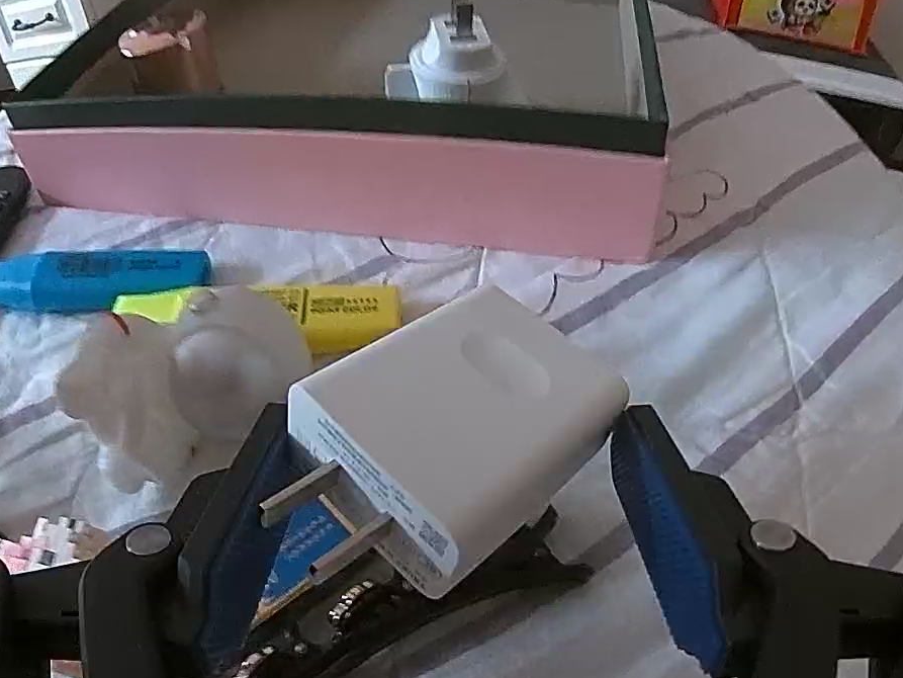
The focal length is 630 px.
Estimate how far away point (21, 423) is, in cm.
17.2
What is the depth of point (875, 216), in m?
0.228
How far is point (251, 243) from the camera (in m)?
0.231
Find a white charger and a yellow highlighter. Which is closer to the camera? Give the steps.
White charger: pixel (447, 432), depth ~ 9.2 cm
Yellow highlighter: pixel (341, 318), depth ~ 19.2 cm
Comparison: 9.2 < 19.2
Closer: white charger
